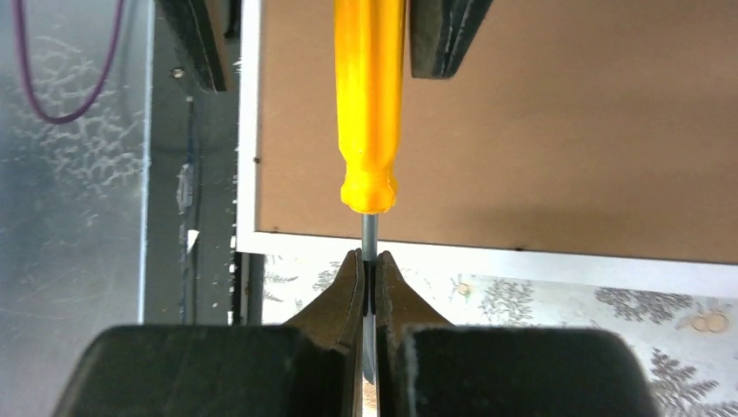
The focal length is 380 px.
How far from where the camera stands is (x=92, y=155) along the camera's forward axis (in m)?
0.43

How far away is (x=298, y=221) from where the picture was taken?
305mm

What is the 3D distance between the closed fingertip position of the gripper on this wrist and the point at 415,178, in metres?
0.13

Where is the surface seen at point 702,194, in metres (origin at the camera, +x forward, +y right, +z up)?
(0.202, 0.179, 0.010)

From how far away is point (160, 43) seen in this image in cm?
38.6

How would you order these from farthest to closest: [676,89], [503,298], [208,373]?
[503,298]
[676,89]
[208,373]

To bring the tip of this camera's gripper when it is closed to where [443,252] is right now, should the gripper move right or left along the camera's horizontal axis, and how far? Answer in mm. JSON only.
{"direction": "right", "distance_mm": 49}

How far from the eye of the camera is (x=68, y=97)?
45.2 centimetres

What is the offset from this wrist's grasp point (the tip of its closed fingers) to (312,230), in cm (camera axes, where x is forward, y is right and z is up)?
(15.1, -4.7, 0.4)

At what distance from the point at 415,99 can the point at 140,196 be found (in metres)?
0.32

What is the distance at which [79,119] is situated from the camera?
0.44 meters

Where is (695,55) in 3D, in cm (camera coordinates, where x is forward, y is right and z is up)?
(20.3, 17.6, 8.6)

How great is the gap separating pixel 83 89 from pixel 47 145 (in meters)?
0.10

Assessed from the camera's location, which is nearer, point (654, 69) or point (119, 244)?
point (654, 69)

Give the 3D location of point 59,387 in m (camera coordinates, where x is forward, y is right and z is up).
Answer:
(0.467, -0.392, -0.220)

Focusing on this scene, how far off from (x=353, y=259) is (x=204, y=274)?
293 mm

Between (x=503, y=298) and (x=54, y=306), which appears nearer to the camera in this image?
(x=503, y=298)

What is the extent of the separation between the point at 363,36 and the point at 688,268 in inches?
8.75

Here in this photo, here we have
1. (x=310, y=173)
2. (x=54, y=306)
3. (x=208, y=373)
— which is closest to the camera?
(x=208, y=373)

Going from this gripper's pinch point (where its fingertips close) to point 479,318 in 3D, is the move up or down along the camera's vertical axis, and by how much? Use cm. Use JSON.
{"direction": "down", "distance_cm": 5.8}

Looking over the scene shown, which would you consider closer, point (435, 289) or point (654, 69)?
point (654, 69)

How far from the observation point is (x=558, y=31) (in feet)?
0.75

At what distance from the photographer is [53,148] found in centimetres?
46.5

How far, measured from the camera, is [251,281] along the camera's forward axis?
35.1cm

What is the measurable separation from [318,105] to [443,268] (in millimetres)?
158

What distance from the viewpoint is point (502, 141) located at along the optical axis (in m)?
0.24
